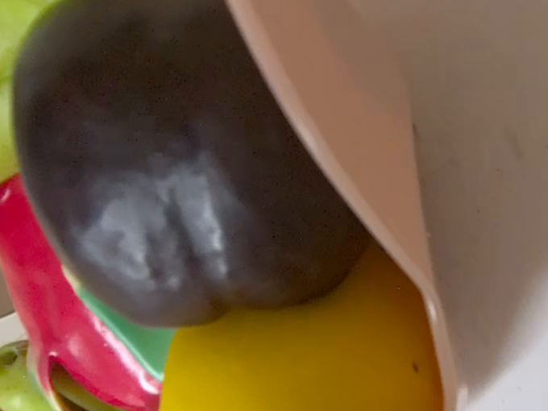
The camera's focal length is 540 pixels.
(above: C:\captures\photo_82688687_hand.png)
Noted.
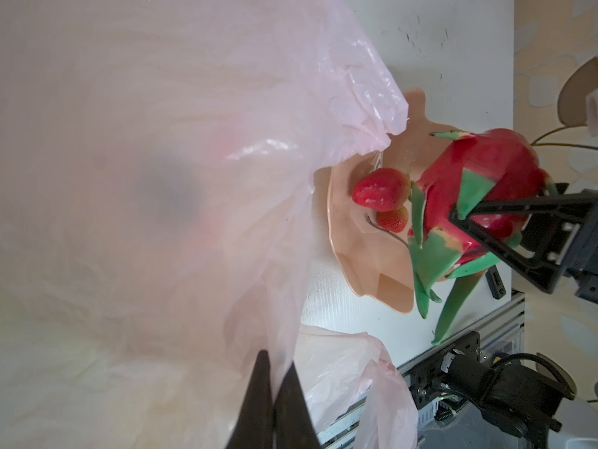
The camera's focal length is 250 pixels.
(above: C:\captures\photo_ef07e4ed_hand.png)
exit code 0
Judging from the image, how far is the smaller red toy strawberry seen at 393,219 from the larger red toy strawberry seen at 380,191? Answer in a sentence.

I'd say 5.2 cm.

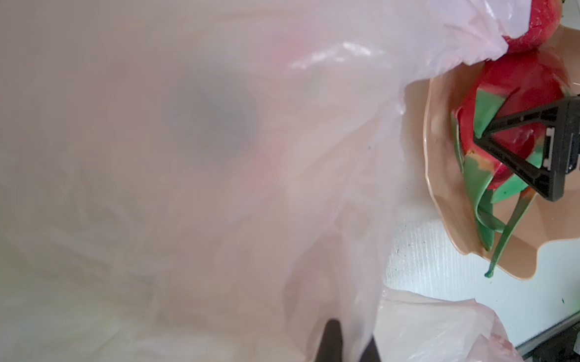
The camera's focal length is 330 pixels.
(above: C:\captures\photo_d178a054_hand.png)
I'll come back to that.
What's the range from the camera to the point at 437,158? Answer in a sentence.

I'd say 31.2 cm.

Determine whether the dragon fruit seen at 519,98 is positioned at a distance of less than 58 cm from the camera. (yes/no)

yes

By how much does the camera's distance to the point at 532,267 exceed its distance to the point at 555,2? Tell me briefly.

6.0 cm more distance.

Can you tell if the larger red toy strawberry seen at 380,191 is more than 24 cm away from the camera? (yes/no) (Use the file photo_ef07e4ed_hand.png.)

yes

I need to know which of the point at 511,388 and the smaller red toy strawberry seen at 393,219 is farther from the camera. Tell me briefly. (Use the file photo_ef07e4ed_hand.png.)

Farther: the point at 511,388

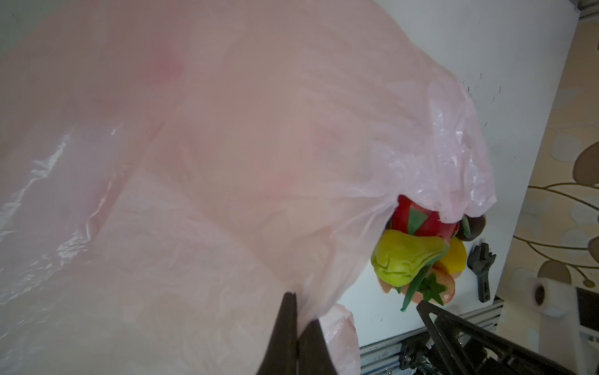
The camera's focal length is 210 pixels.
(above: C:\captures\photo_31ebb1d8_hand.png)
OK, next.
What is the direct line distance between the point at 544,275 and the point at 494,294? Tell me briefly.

About 12.5 cm apart.

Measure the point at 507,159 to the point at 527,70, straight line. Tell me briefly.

Around 17.8 cm, point to point.

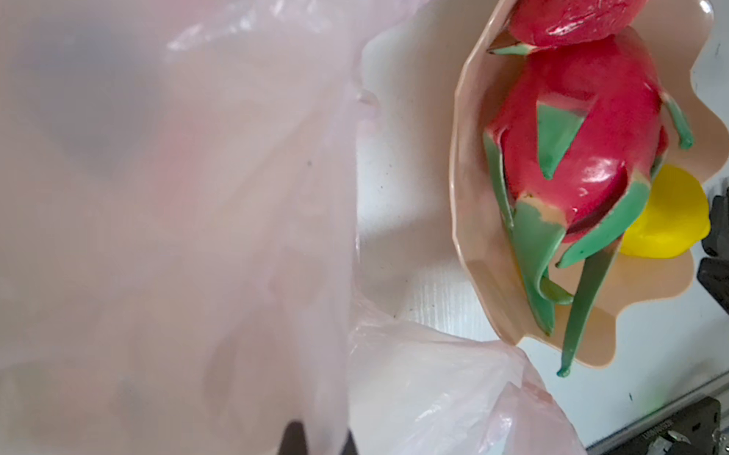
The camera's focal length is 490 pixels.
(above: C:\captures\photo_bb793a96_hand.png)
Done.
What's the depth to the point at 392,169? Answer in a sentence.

It's 30.7 cm away.

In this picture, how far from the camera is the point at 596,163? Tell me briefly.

Roughly 29.7 cm.

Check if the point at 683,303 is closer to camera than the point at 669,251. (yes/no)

no

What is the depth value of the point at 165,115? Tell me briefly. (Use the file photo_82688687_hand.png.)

Approximately 9.1 cm.

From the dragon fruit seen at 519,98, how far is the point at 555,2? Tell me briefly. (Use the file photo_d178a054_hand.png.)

About 7.8 cm.

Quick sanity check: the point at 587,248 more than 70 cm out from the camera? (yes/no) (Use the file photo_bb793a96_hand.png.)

no

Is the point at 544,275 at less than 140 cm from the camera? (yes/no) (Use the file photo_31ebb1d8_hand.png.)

yes

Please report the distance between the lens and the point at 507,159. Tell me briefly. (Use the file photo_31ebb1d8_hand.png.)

Maybe 48.8 cm.

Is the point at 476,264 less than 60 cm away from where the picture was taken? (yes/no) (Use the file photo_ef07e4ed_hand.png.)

yes

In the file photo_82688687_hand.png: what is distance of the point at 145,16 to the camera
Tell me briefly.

Roughly 9.2 cm from the viewpoint.

